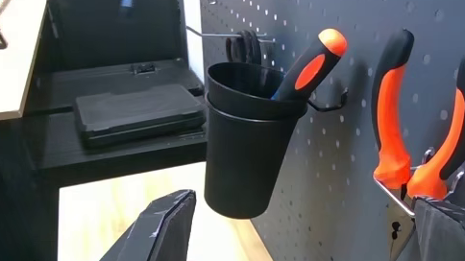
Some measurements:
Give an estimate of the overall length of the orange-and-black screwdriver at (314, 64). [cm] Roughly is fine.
6
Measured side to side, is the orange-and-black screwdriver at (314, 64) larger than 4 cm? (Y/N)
N
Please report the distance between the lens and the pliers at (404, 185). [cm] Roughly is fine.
23
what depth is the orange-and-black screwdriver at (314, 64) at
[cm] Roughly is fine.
27
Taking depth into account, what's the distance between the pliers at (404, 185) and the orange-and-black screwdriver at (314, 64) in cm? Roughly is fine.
11
